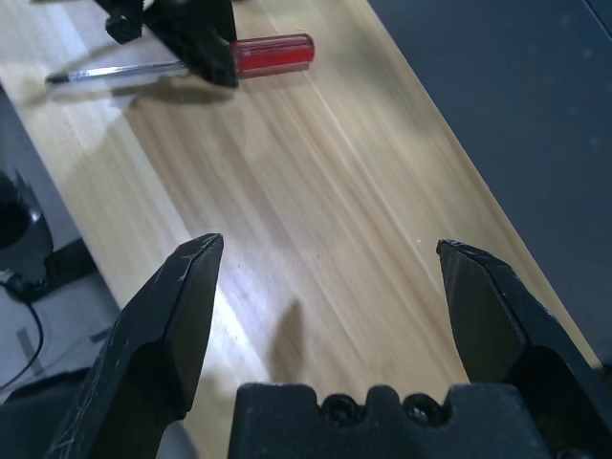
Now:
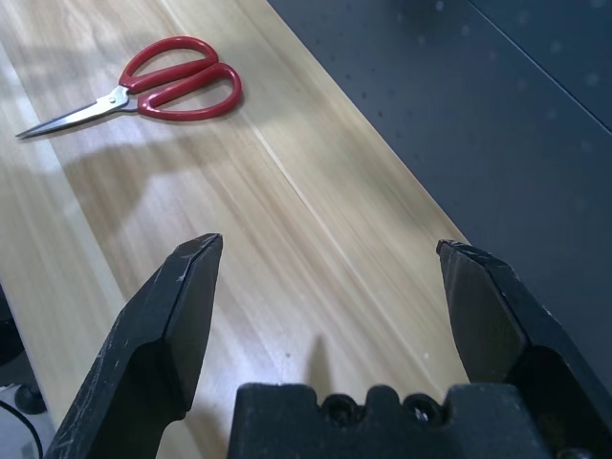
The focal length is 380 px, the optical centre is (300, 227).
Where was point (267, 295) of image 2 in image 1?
[283, 179]
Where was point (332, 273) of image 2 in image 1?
[341, 163]
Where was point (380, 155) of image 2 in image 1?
[389, 57]
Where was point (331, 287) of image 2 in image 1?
[340, 176]
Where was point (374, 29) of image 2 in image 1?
out of view
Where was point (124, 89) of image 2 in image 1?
out of view
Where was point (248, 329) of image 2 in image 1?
[266, 206]
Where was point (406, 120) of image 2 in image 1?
[420, 22]
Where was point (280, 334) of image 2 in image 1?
[295, 212]
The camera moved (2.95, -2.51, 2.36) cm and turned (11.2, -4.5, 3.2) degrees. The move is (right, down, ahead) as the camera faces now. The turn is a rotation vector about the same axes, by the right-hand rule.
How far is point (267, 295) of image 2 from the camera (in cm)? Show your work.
In image 1: (283, 179)
Lens distortion: small
Corrected for the turn = (283, 179) rotated by (-11.2, 4.5, -3.2) degrees = (312, 254)
Parallax in x = 312 - 267 = 45 px
Pixels from centre = 312 - 300 = 12 px
Depth = (focal length × move right - pixels from centre × move ahead) / parallax = (380 × 2.95 - 12 × 2.36) / 45 = (1121 - 28.32) / 45 = 1092.68 / 45 = 24.3 cm
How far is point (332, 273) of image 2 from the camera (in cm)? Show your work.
In image 1: (341, 163)
Lens distortion: small
Corrected for the turn = (341, 163) rotated by (-11.2, 4.5, -3.2) degrees = (369, 235)
Parallax in y = 235 - 273 = -38 px
Pixels from centre = 235 - 227 = 8 px
Depth = (focal length × move down - pixels from centre × move ahead) / parallax = (380 × (-2.51) - 8 × 2.36) / (-38) = (-953.8 - 18.88) / (-38) = -972.68 / (-38) = 25.6 cm
